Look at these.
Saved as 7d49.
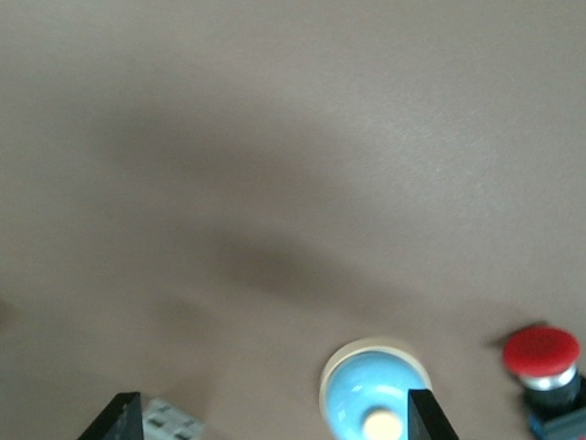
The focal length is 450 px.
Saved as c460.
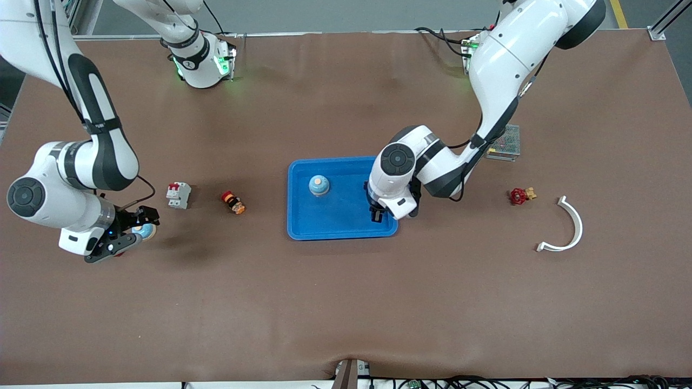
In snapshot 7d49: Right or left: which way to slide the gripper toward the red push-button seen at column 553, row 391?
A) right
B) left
A
